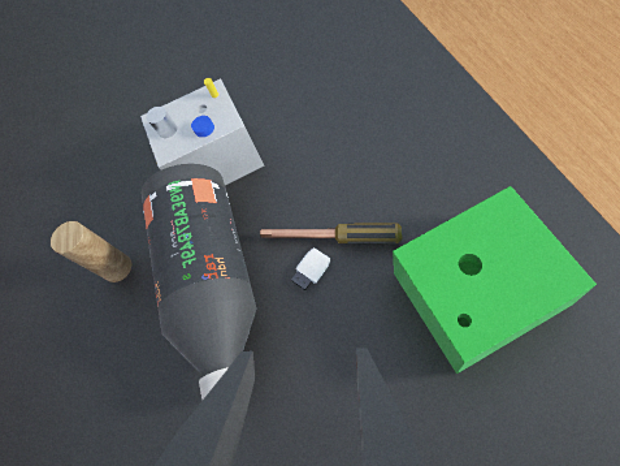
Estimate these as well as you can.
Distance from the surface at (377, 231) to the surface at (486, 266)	9 centimetres
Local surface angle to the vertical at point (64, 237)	90 deg
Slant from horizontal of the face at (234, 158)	90 deg
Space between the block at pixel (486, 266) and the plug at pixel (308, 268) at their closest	5 centimetres
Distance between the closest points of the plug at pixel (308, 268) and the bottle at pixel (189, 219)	3 centimetres
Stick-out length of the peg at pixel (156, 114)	2 centimetres
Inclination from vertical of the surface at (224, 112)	90 deg
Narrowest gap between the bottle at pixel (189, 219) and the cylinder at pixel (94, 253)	3 centimetres
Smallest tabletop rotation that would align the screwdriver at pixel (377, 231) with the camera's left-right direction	4 deg
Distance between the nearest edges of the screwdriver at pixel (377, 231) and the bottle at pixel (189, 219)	2 centimetres
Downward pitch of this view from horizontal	64 deg
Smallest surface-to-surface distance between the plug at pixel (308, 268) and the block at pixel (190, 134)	10 centimetres
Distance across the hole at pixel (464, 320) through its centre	1 centimetre
